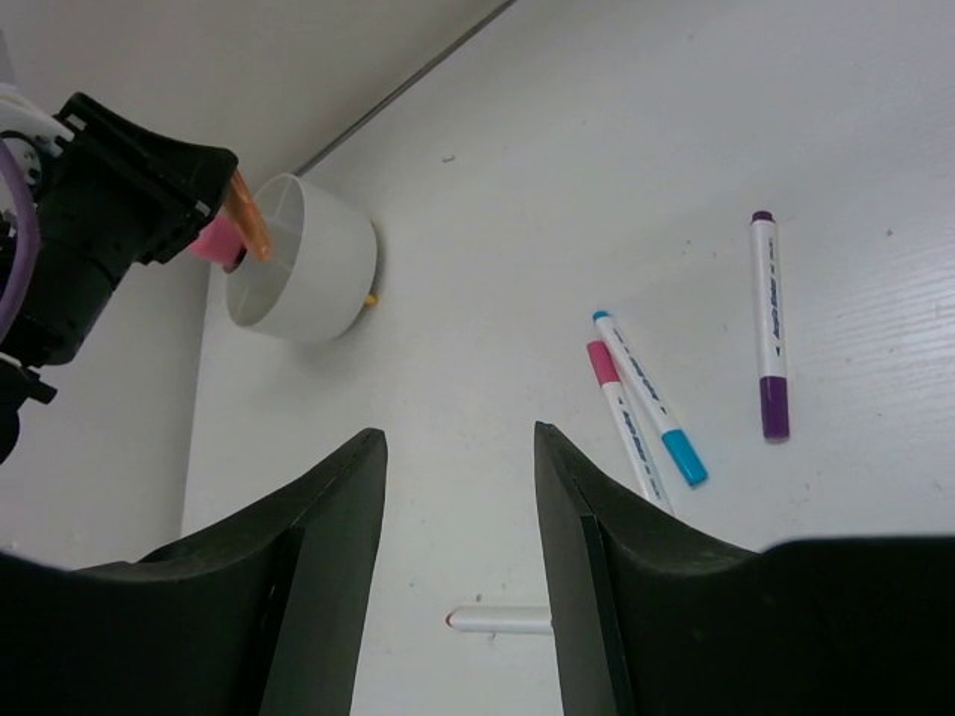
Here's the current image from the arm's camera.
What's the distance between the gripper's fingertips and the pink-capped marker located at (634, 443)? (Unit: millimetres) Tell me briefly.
That's about 219 mm.
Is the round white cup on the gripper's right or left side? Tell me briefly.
Left!
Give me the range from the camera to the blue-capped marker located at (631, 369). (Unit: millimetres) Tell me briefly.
356 mm.
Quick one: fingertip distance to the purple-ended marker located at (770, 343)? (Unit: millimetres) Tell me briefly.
The purple-ended marker located at (770, 343) is 221 mm away.
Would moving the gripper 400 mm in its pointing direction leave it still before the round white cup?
no
